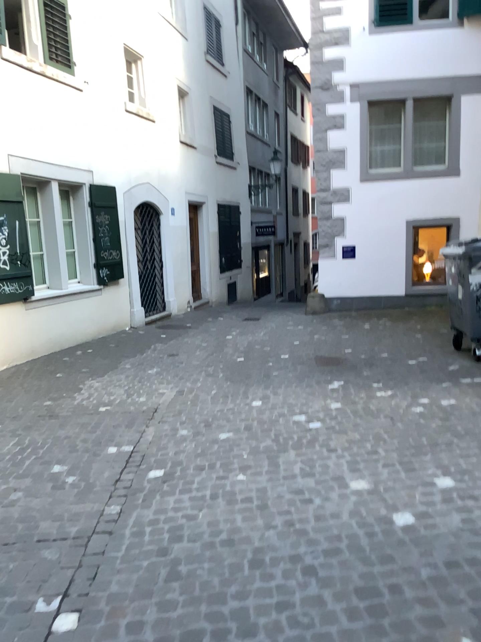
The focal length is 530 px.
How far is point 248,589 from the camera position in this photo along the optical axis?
2188 mm

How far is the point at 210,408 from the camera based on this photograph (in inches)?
190

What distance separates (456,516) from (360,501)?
48 centimetres

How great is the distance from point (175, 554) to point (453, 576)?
4.04 feet

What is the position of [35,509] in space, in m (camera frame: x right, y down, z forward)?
(-1.20, 1.15, 3.12)

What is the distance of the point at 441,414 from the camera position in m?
3.99

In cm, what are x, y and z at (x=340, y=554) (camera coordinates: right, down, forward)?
(45, 107, 236)

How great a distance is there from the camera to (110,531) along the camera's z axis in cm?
281

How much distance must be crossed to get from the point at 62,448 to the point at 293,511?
6.80ft

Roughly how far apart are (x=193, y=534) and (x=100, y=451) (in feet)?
4.99

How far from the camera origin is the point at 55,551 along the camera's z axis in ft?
8.68

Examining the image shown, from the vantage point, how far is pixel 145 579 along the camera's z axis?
7.70ft

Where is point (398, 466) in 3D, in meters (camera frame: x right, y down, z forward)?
(0.95, 0.91, 3.19)

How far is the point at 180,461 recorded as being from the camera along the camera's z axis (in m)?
3.68

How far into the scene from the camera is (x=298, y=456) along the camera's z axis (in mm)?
3521

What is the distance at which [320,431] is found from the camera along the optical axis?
3.94 meters
